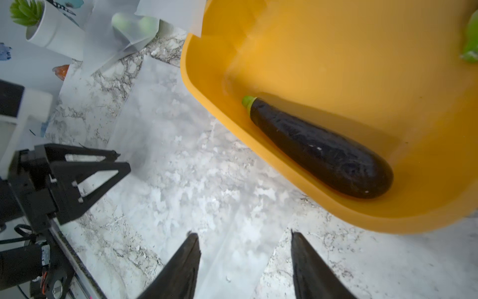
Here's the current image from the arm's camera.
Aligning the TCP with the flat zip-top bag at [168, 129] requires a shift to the left.
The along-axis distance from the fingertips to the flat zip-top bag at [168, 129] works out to 19.3 cm.
